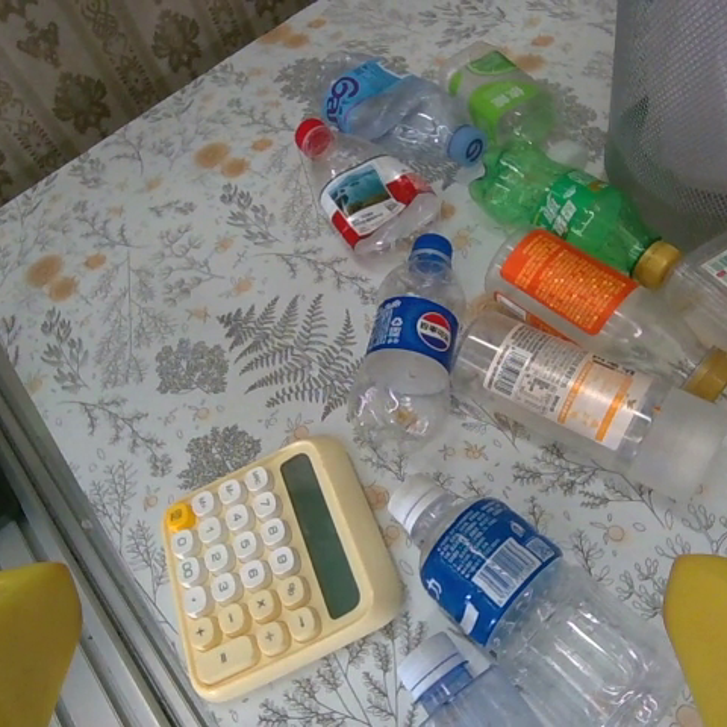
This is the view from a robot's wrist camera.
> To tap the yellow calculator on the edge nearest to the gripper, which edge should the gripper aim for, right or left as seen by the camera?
right
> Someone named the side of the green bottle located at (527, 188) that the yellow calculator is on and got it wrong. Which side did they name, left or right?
right
